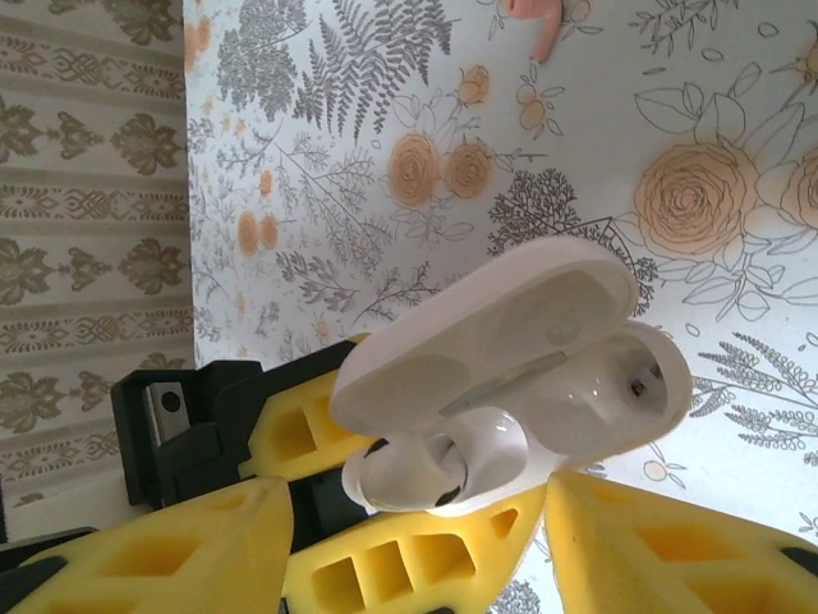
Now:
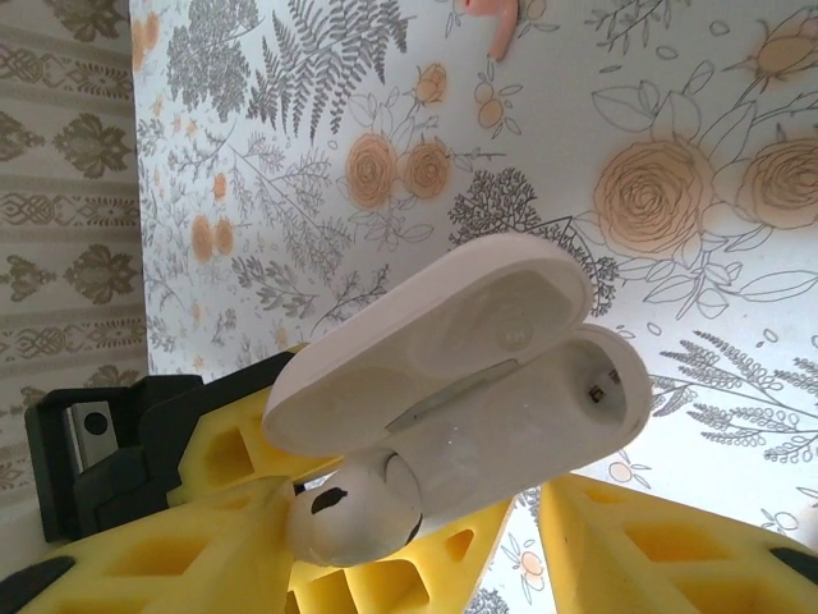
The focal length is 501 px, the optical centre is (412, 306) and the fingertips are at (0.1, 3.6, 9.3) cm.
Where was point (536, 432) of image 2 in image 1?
[578, 422]
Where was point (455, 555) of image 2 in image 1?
[500, 532]
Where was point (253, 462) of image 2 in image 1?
[315, 440]
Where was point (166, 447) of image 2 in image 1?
[238, 423]
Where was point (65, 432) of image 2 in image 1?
[145, 409]
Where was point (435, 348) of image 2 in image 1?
[488, 340]
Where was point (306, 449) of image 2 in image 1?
[367, 429]
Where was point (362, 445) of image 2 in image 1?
[418, 428]
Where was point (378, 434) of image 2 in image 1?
[433, 417]
